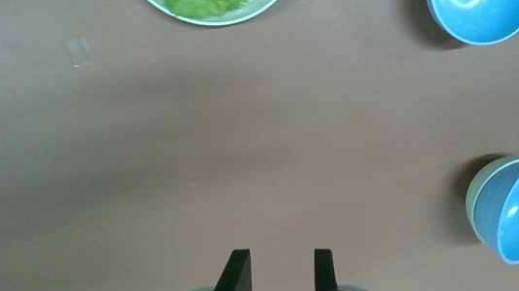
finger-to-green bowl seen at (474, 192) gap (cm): 39.2
